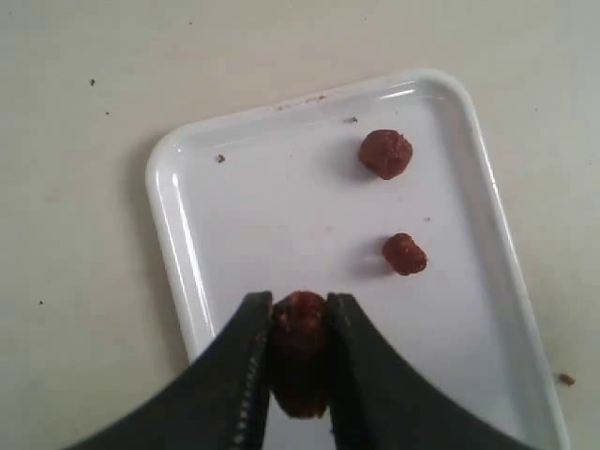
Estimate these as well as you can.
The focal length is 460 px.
Input: For this image, determine the depth of pixel <304, 181>.
a. 5in
b. 8in
c. 11in
d. 4in
Output: c. 11in
Input: Give the depth of pixel <443, 78> relative to the camera.
a. 18in
b. 11in
Output: b. 11in
Input: Find the real distance, not the image one, between pixel <80, 311> and pixel <445, 92>.
a. 16in
b. 10in
c. 6in
Output: b. 10in
Input: camera to pixel <82, 126> distance pls
a. 11in
b. 22in
c. 46in
Output: a. 11in
